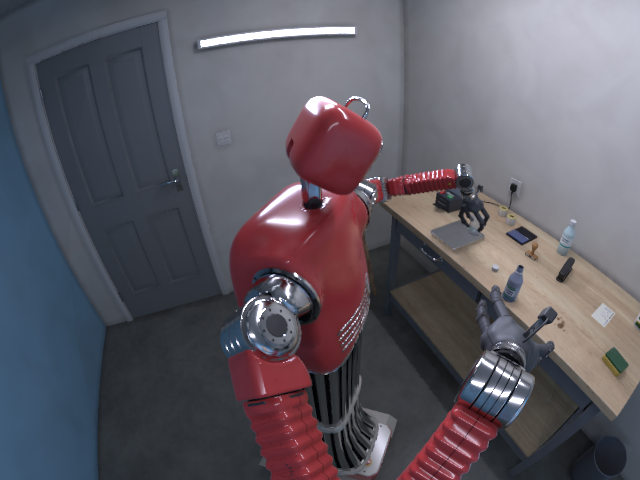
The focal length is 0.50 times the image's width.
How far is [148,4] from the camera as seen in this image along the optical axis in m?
1.235

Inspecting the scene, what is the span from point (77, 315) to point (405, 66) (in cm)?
291.2

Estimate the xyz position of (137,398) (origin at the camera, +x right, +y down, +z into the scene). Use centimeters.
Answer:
(-116.6, 101.3, 162.7)

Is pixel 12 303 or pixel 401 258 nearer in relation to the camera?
pixel 12 303

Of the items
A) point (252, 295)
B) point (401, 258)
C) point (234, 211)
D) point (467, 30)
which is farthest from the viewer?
point (401, 258)

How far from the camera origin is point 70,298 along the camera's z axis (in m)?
1.679

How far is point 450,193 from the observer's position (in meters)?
1.563

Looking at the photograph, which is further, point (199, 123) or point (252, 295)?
point (199, 123)

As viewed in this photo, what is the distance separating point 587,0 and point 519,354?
1.453m

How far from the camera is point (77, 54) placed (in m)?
1.201

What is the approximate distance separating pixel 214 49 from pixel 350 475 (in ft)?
7.525

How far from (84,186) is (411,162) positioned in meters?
2.315

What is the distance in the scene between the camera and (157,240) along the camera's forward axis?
200.6cm

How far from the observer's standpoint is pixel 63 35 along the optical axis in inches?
43.25

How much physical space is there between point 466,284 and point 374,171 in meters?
1.353

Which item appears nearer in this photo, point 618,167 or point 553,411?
point 618,167

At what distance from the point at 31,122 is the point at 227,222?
4.964ft

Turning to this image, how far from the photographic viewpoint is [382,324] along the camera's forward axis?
2092 mm

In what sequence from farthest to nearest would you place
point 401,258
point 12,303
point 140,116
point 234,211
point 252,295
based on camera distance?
point 401,258 → point 234,211 → point 140,116 → point 12,303 → point 252,295

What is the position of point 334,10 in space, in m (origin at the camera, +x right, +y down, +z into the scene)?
(0.091, -1.446, 1.645)

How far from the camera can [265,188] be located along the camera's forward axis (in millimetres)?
2126

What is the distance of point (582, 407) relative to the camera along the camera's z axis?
0.729 meters

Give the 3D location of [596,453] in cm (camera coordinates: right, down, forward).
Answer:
(149.8, 115.6, 96.9)
